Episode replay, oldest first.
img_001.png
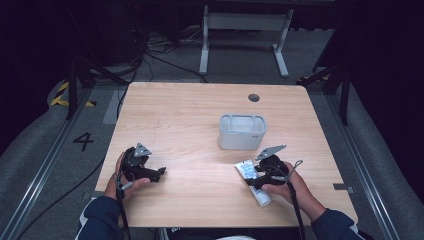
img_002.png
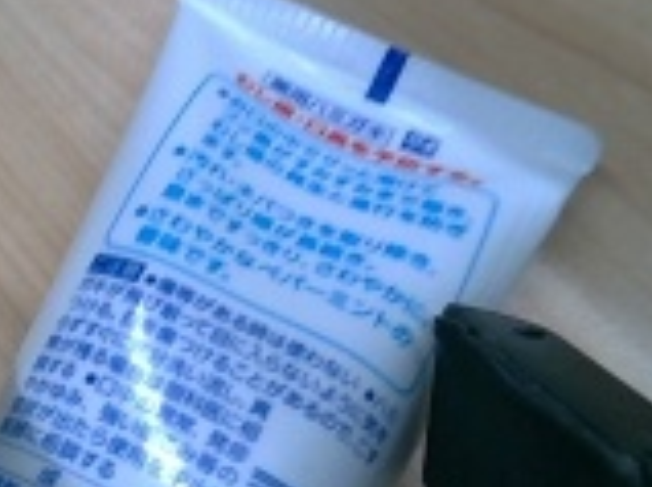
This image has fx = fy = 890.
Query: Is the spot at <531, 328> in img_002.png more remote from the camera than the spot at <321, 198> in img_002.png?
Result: nope
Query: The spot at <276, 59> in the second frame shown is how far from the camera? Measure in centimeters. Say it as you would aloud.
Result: thirteen centimetres
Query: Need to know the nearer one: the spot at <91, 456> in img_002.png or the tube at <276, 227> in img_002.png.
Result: the spot at <91, 456> in img_002.png
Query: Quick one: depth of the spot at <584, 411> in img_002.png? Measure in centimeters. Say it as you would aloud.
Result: eight centimetres
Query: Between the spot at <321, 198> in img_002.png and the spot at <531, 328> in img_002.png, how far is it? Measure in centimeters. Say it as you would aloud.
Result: three centimetres
